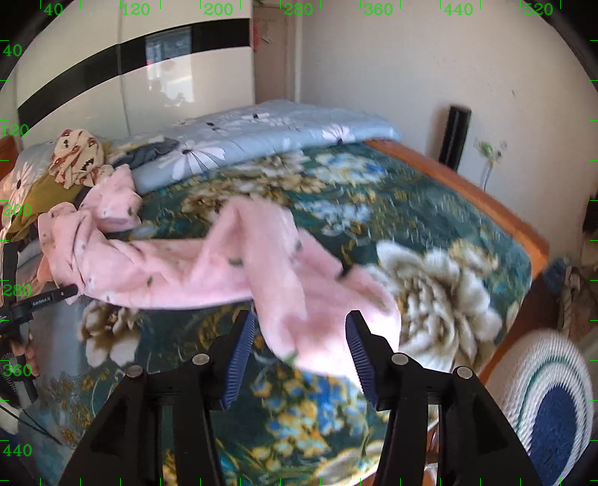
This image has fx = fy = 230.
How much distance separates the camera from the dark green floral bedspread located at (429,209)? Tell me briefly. 40.8 cm.
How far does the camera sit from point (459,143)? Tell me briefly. 107.3 cm, roughly.
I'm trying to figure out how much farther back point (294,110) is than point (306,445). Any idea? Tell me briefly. Close to 77.9 cm.
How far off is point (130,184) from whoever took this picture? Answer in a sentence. The depth is 38.0 cm.
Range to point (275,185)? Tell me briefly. Somewhere near 48.0 cm.
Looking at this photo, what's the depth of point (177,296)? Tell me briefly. Close to 24.4 cm.
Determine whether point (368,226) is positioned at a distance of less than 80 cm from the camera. Yes
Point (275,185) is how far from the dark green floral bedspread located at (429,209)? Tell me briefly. Close to 33.3 cm.
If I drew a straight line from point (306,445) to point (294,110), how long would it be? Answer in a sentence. I'd say 117.1 cm.
